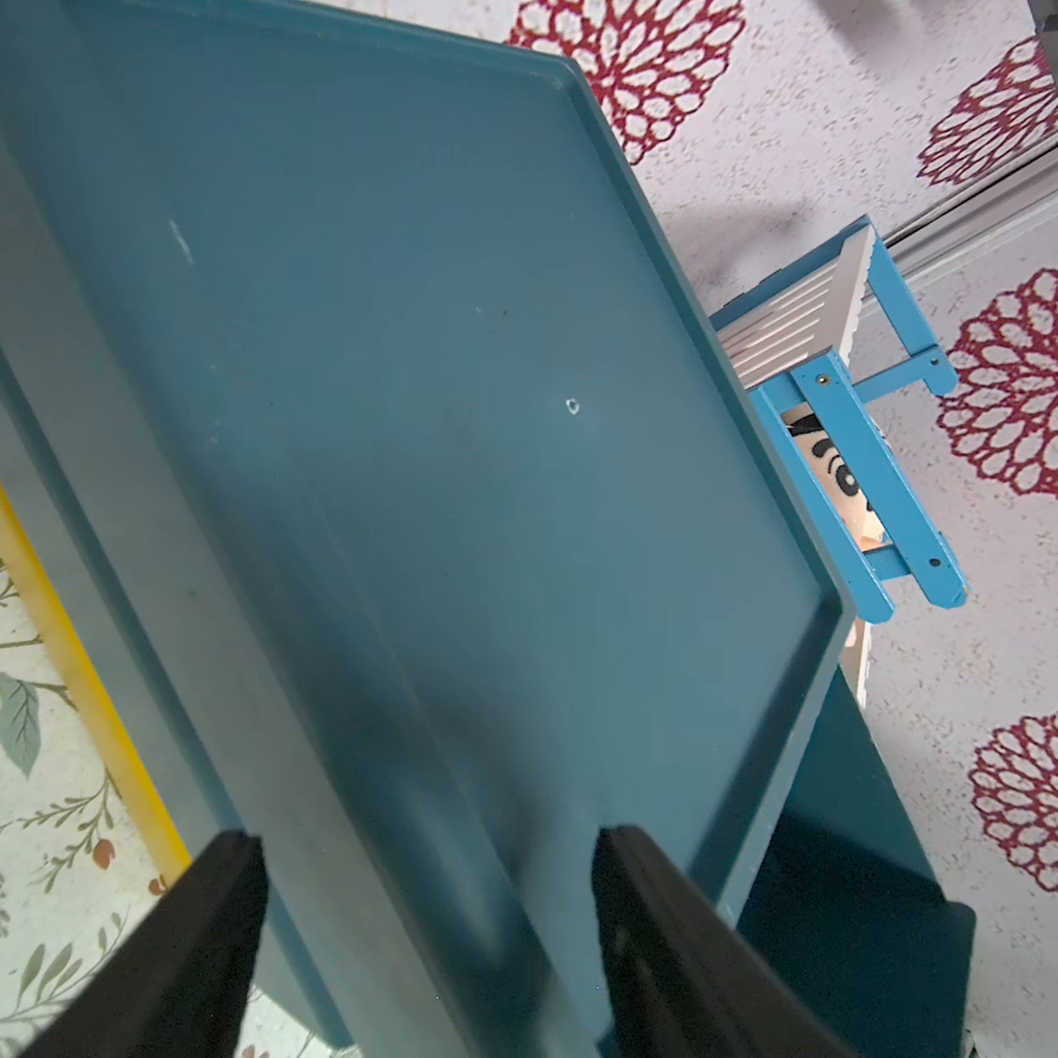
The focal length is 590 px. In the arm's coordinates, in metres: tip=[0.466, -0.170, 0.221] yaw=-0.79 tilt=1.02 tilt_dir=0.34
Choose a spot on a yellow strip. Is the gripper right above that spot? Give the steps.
Yellow strip: pixel (59, 651)
Going straight down, the gripper lands at: (445, 859)
Error right in the picture ≈ -0.053 m
Error up in the picture ≈ 0.059 m
Picture right, in the arm's axes = (cos(yaw), sin(yaw)) = (cos(-0.79), sin(-0.79)) = (0.704, -0.710)
Picture up, in the arm's axes = (-sin(yaw), cos(yaw)) = (0.710, 0.704)
Move = error right × picture right + error up × picture up = -0.053 × (0.704, -0.710) + 0.059 × (0.710, 0.704) = (0.005, 0.079) m
New position = tip + move = (0.466, -0.170) + (0.005, 0.079) = (0.471, -0.091) m
Length of the move = √(0.005² + 0.079²) = 0.079 m
Lined up (within 0.02 m)? 0.079 ≥ 0.02, so no
